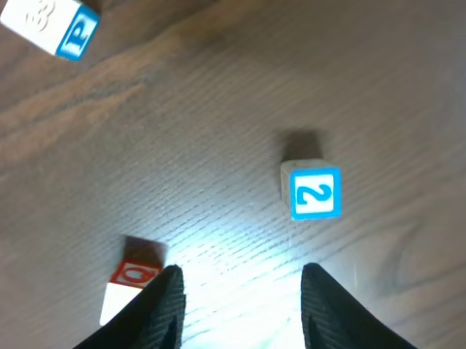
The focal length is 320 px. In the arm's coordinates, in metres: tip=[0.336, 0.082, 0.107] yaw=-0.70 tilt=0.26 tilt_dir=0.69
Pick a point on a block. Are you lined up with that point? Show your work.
Block: at (57, 23)
Spot straight below the gripper: (230, 195)
Gap right in the image ≈ -0.088 m
Gap up in the image ≈ 0.097 m
Image right, in the arm's axes = (cos(yaw), sin(yaw)) = (cos(-0.70), sin(-0.70)) = (0.765, -0.644)
Image up, in the arm's axes = (-sin(yaw), cos(yaw)) = (0.644, 0.765)
Move = gap right · image right + gap up · image up = -0.088 · (0.765, -0.644) + 0.097 · (0.644, 0.765) = (-0.005, 0.131) m
New position = tip + move = (0.336, 0.082) + (-0.005, 0.131) = (0.331, 0.213) m
Distance to move = √((-0.005)² + 0.131²) = 0.131 m
Lined up (within 0.02 m)? 0.131 ≥ 0.02, so no
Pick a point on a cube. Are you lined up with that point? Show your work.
Cube: at (135, 274)
Spot straight below the gripper: (230, 195)
Gap right in the image ≈ -0.061 m
Gap up in the image ≈ -0.050 m
Image right, in the arm's axes = (cos(yaw), sin(yaw)) = (cos(-0.70), sin(-0.70)) = (0.765, -0.644)
Image up, in the arm's axes = (-sin(yaw), cos(yaw)) = (0.644, 0.765)
Move = gap right · image right + gap up · image up = -0.061 · (0.765, -0.644) + (-0.050) · (0.644, 0.765) = (-0.079, 0.001) m
New position = tip + move = (0.336, 0.082) + (-0.079, 0.001) = (0.257, 0.083) m
Distance to move = √((-0.079)² + 0.001²) = 0.079 m
Lined up (within 0.02 m)? 0.079 ≥ 0.02, so no
